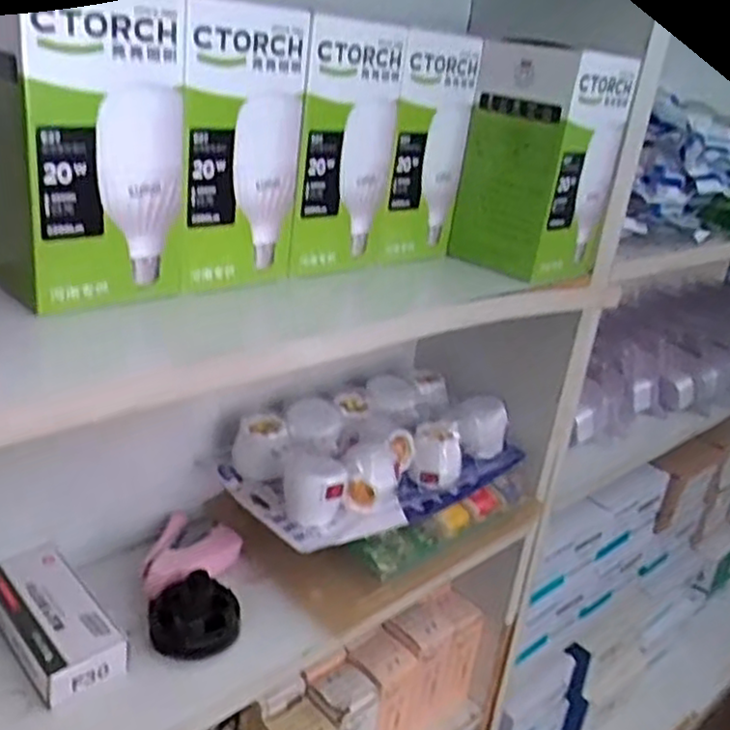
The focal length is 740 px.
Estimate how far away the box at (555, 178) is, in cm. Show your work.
Edge pixels: (565, 47), (524, 281)
True size ≈ 19.8 cm
Apparent size = √((565 − 524)² + (281 − 47)²) = 238 px
Distance from the camera = focal length × true size / apparent size = 740 × 19.8 / 238 = 61.6 cm
